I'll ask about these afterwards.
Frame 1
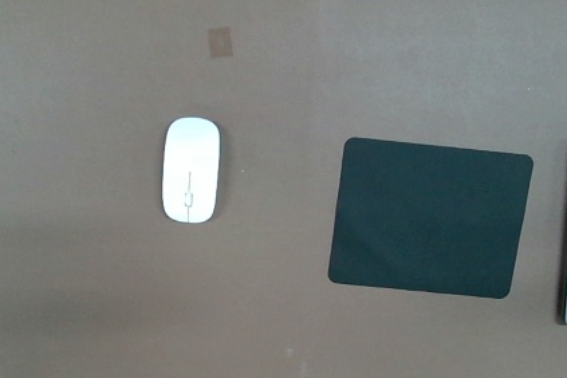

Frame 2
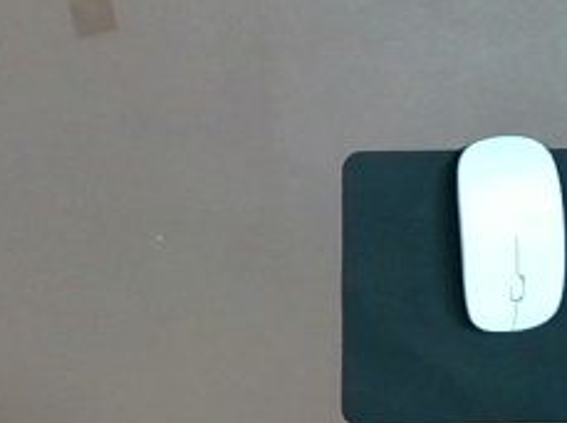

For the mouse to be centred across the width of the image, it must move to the left.
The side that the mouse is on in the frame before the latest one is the left.
